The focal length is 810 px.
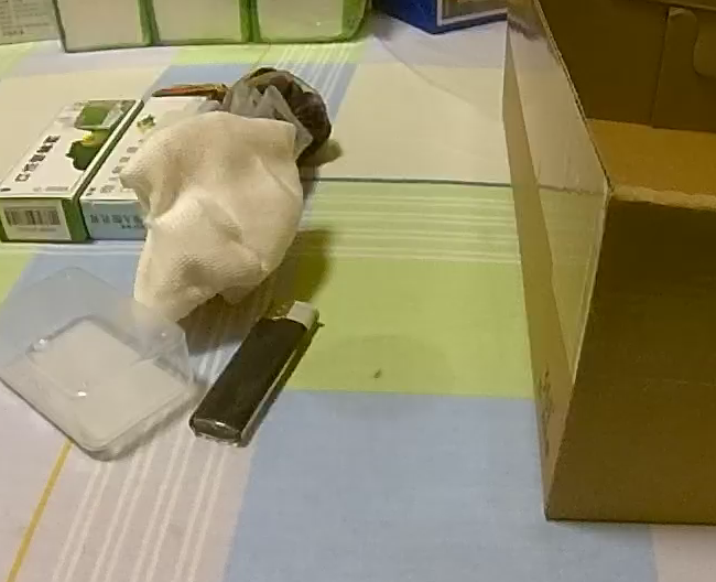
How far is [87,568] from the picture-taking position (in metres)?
0.262

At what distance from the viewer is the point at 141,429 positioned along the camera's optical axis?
1.036 ft

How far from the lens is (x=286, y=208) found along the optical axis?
1.194 ft

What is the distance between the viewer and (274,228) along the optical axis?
0.355m

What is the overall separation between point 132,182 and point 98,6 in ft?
1.204

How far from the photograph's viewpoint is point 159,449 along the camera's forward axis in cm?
30.8

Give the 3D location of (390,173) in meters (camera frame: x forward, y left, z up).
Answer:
(0.480, -0.019, 0.069)

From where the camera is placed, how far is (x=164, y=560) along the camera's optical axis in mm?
265

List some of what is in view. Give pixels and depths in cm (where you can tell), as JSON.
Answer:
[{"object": "clear plastic box", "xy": [90, 369]}, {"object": "checked tabletop", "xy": [401, 568], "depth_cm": 26.3}, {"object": "black lighter", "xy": [256, 375], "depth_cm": 32.8}, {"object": "white cloth", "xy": [215, 215], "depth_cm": 34.1}]

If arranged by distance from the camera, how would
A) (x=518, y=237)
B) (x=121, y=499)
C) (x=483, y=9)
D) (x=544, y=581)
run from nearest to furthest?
(x=544, y=581), (x=121, y=499), (x=518, y=237), (x=483, y=9)

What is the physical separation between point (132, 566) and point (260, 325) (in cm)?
12.4

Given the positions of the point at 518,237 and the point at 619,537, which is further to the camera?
the point at 518,237

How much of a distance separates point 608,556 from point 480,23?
0.528 m

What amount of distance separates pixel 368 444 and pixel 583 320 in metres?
0.110

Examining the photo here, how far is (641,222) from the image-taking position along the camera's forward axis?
0.209 m

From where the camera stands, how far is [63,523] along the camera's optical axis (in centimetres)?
27.8

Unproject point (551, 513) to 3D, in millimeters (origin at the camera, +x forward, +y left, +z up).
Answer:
(277, -68, -76)

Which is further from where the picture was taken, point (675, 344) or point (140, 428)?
point (140, 428)
